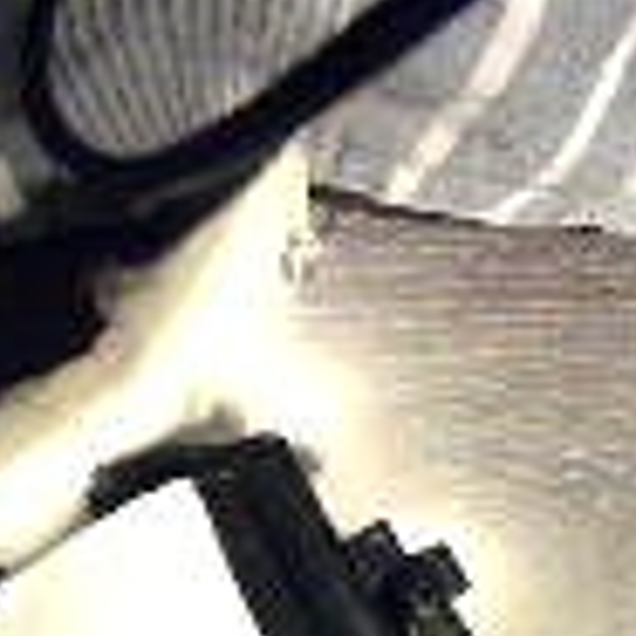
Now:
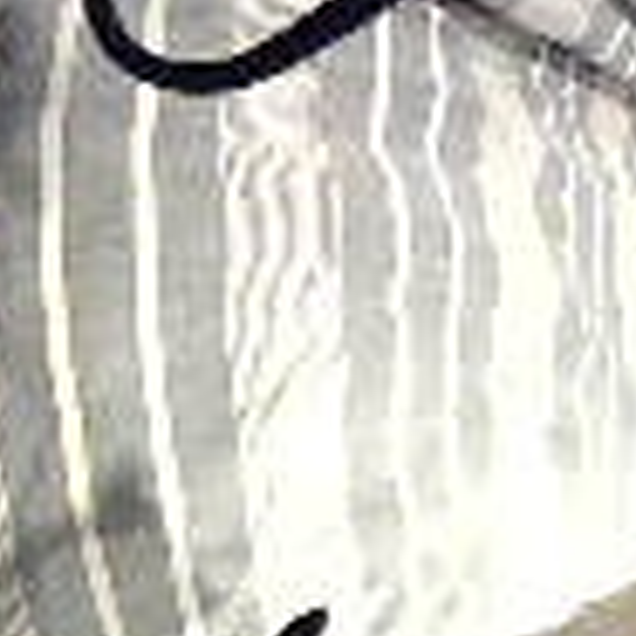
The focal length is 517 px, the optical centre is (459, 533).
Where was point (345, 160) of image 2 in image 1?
out of view
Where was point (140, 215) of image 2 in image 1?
out of view
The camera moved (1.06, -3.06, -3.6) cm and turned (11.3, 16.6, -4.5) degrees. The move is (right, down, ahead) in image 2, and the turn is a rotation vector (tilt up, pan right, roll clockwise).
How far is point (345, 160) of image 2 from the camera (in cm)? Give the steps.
Match in image 1: out of view, so can't triangulate
Estimated depth ≈ 8.2 cm
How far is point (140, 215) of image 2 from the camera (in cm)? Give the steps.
Match in image 1: out of view, so can't triangulate
Estimated depth ≈ 6.2 cm
